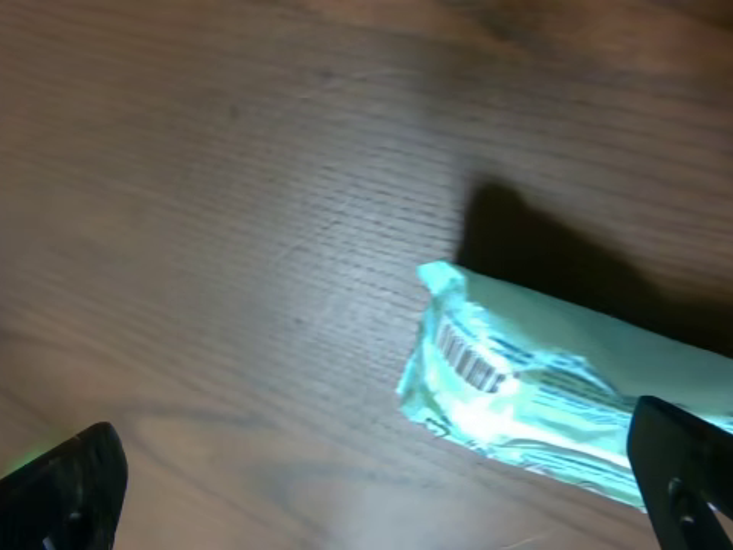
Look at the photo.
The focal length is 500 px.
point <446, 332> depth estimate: 15.0 cm
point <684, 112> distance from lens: 13.6 cm
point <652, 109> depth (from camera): 13.8 cm
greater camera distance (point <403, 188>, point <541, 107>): point <403, 188>
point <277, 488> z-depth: 25.9 cm
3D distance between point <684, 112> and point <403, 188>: 8.4 cm
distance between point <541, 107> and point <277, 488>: 22.0 cm
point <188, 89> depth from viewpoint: 17.9 cm
